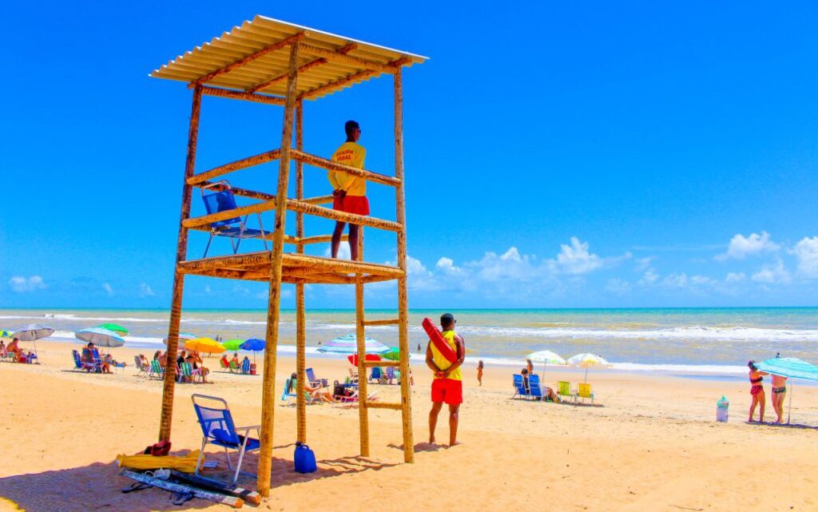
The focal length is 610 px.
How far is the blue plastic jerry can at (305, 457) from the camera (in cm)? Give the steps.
Edge pixels: (305, 443), (305, 473)
Real size ≈ 34.3 cm
Size in the image = 473 - 443 = 30 px
Distance = focal length · real size / size in the image = 610 · 34.3 / 30 = 697.4 cm
